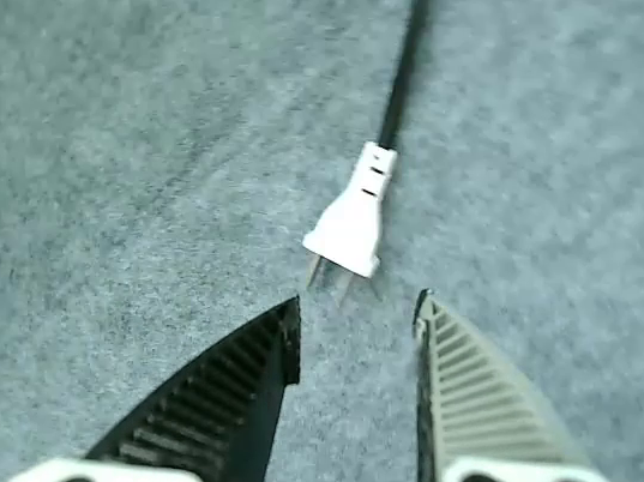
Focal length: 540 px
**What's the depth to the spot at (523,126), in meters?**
The camera is 0.163 m from the spot at (523,126).

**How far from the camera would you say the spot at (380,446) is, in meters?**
Its depth is about 0.214 m.

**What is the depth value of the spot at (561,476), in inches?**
The camera is 2.9 in from the spot at (561,476).

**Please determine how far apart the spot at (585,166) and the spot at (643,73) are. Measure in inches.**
Around 1.2 in, point to point.

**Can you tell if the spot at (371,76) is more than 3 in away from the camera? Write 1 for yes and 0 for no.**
1

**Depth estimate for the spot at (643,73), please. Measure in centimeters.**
I'd say 15.5 cm.

